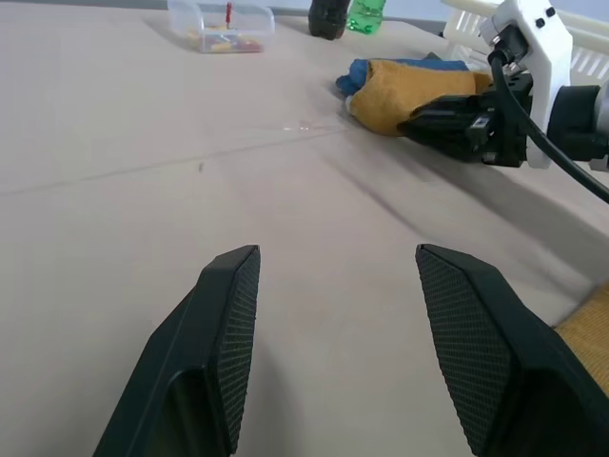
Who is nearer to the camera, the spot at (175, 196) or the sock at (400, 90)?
The spot at (175, 196).
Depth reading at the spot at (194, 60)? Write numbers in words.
Thirty-nine centimetres.
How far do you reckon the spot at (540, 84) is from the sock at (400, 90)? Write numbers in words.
Twelve centimetres.
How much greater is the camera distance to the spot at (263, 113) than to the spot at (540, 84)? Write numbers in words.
Nine centimetres.
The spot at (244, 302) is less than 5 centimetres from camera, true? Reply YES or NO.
NO.
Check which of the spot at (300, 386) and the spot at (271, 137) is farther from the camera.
The spot at (271, 137).
